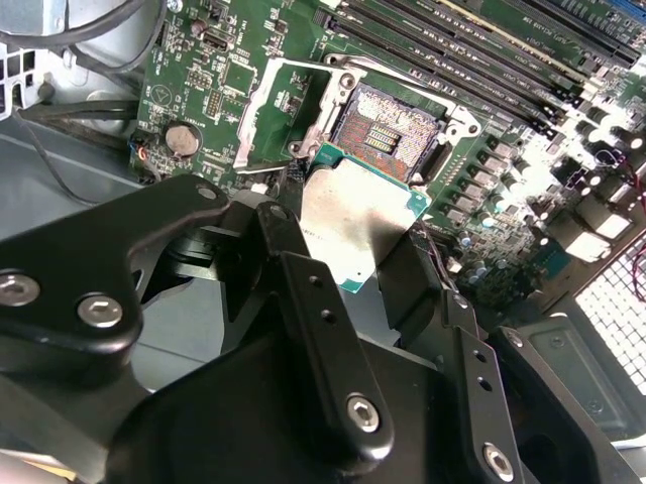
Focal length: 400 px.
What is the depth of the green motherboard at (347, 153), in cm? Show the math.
Physical size ≈ 30.2 cm
Endpoints: (132, 153), (630, 153)
Apparent size = 630 - 132 = 498 px
Depth = focal length × physical size / apparent size = 400 × 30.2 / 498 = 24.3 cm
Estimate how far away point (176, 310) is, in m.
0.201
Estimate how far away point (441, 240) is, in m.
0.289
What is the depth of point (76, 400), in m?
0.060
